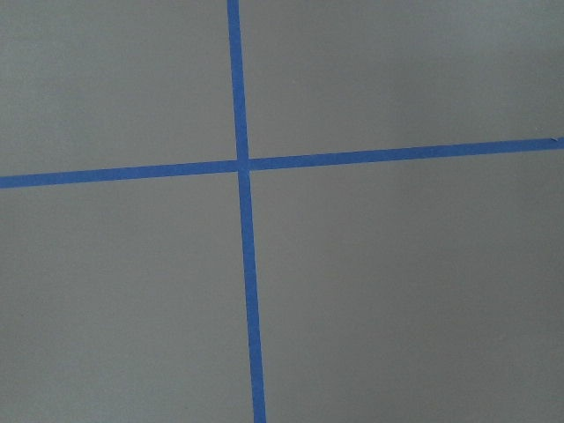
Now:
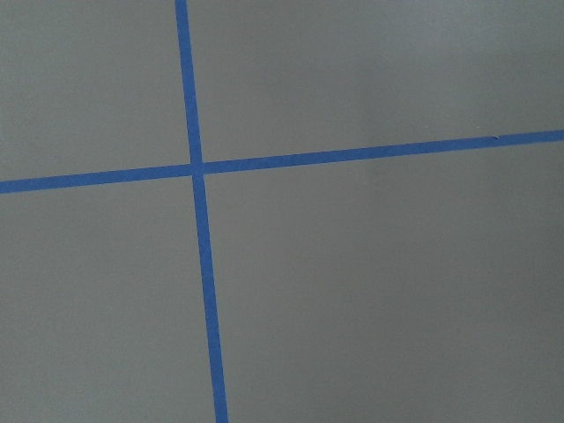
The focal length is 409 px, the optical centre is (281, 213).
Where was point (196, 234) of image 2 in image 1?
[241, 231]
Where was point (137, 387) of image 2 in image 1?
[179, 378]
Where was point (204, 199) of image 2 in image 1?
[249, 196]
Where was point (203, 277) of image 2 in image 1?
[245, 273]
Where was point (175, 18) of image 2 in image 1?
[226, 14]
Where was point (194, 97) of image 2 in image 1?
[242, 93]
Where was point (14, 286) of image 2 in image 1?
[65, 274]
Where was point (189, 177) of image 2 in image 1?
[235, 173]
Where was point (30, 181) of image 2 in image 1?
[82, 173]
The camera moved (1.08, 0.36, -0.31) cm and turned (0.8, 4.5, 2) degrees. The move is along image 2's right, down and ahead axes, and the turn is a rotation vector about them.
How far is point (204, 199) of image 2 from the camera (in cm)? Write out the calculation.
Same point in image 1: (249, 196)
Lens distortion: small
With the camera's turn undone = (249, 196) rotated by (-0.8, -4.5, -2) degrees = (216, 203)
Parallax in x = 216 - 204 = 12 px
Pixels from centre = 216 - 281 = -65 px
Depth = (focal length * move right - pixels from centre * move ahead) / parallax = (409 * 1.08 - (-65) * (-0.31)) / 12 = (441.72 - 20.15) / 12 = 421.57 / 12 = 35.1 cm
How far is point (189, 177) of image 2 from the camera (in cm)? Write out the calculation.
Same point in image 1: (235, 173)
Lens distortion: small
With the camera's turn undone = (235, 173) rotated by (-0.8, -4.5, -2) degrees = (201, 181)
Parallax in x = 201 - 189 = 12 px
Pixels from centre = 201 - 281 = -80 px
Depth = (focal length * move right - pixels from centre * move ahead) / parallax = (409 * 1.08 - (-80) * (-0.31)) / 12 = (441.72 - 24.8) / 12 = 416.92 / 12 = 34.7 cm
